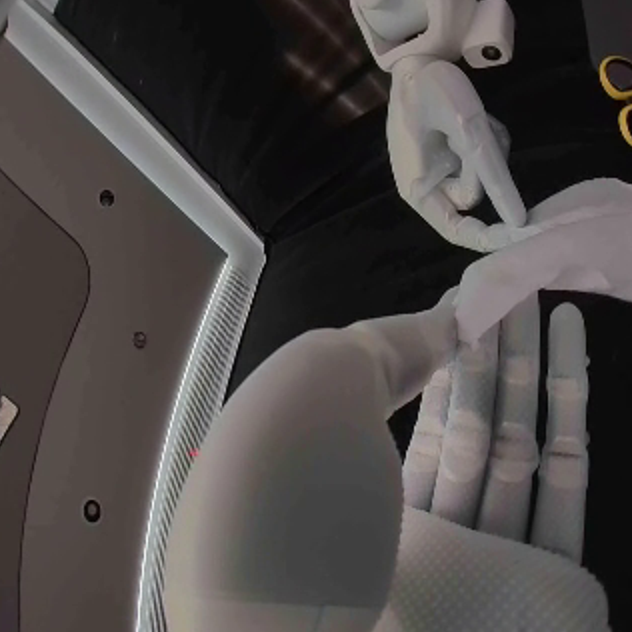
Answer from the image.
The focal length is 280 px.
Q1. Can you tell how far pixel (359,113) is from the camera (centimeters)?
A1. The camera is 98.4 cm from pixel (359,113).

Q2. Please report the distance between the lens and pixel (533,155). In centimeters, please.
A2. 64.0 cm, roughly.

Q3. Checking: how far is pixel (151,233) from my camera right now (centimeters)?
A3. Roughly 113.0 cm.

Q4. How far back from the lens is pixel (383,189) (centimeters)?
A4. Depth: 106.2 cm.

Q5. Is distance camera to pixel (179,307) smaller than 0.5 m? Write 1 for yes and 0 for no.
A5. 0

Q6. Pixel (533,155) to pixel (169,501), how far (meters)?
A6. Just about 1.681 m.

